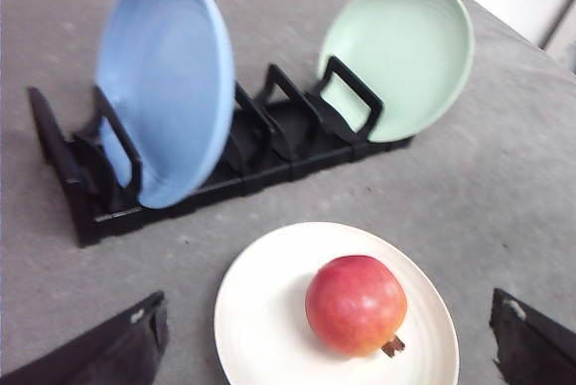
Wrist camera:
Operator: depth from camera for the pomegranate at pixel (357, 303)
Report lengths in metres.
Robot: around 0.339 m
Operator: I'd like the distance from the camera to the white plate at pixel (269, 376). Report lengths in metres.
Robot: around 0.350 m
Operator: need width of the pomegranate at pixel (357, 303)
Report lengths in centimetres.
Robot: around 8.3 cm
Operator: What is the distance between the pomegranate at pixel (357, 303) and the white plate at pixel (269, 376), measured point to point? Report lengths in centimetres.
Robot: around 8.9 cm
